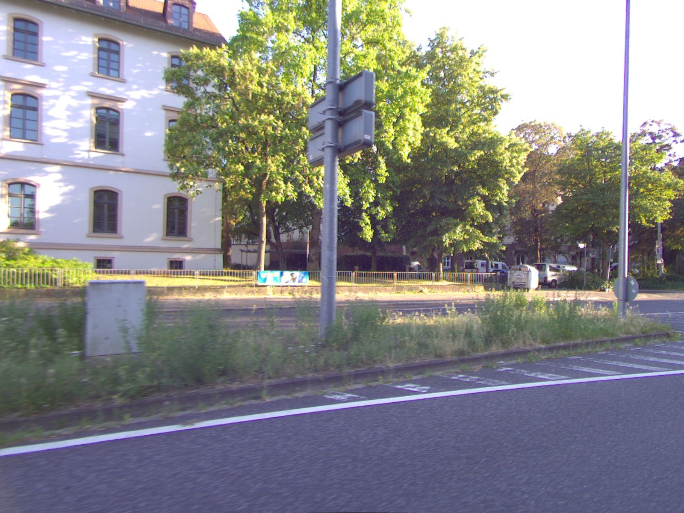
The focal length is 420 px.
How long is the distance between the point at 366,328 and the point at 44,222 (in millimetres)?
21427

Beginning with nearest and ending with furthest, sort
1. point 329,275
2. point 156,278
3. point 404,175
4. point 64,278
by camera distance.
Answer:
point 329,275 → point 64,278 → point 156,278 → point 404,175

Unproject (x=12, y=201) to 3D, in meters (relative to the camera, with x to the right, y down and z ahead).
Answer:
(-19.47, -3.10, 25.72)

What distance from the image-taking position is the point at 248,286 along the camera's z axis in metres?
19.7

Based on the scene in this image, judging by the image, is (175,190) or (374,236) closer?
(175,190)

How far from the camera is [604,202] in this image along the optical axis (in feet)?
103

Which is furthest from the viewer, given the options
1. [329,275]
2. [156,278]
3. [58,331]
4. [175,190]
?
[175,190]

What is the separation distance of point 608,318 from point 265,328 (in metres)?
7.04

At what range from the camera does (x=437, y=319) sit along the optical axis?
7321 millimetres

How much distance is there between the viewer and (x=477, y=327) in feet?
23.0

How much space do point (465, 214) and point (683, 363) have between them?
771 inches

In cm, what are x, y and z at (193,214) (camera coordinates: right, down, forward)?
(-845, -228, 2438)

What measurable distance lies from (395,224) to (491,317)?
20666 millimetres

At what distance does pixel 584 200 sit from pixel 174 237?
98.6 ft

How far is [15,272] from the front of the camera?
1662 cm

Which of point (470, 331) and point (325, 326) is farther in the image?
point (470, 331)

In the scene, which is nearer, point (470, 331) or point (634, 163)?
point (470, 331)

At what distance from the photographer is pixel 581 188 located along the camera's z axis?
29.0 metres

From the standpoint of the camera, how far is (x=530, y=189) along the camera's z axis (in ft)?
155

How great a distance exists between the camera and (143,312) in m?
4.35

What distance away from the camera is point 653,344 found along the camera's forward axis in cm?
736

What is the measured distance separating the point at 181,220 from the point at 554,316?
26768mm

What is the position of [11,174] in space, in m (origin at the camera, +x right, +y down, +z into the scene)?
(-15.69, -3.74, 20.68)
